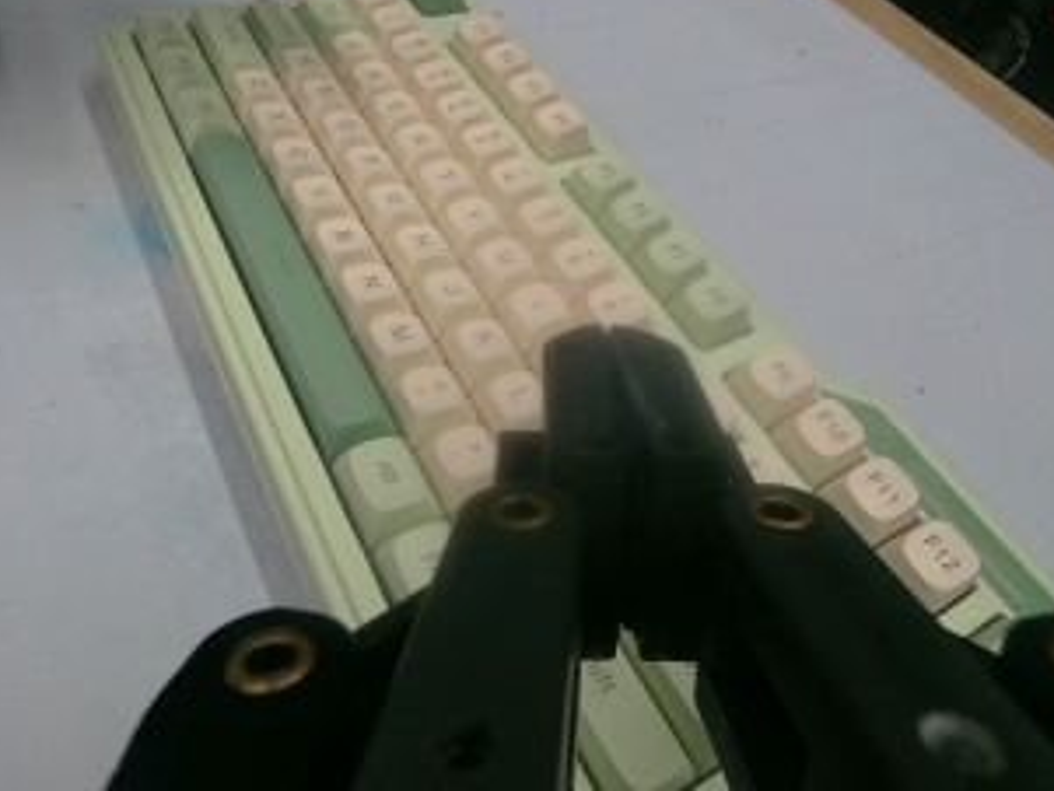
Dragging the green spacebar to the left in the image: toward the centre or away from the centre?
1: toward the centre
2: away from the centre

2

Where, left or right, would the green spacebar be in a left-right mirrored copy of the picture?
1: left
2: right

2

